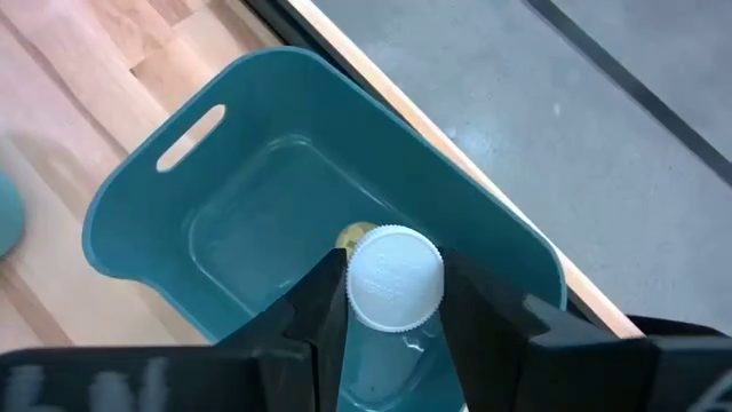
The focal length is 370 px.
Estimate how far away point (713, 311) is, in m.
1.053
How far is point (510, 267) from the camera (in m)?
0.201
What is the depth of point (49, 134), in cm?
24.7
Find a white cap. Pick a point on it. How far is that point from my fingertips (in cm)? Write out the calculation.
Where the fingertips would meet: at (400, 266), depth ≈ 10.9 cm
White cap: at (395, 275), depth ≈ 9.7 cm
Forward = object depth - fingertip depth = 9.7 - 10.9 = -1.2 cm
Right of the fingertips ≈ -0.2 cm
Down from the fingertips ≈ 0.0 cm
Distance = sqrt(forward^2 + right^2 + down^2) = sqrt((-1.2)^2 + (-0.2)^2 + 0.0^2) = 1.2 cm
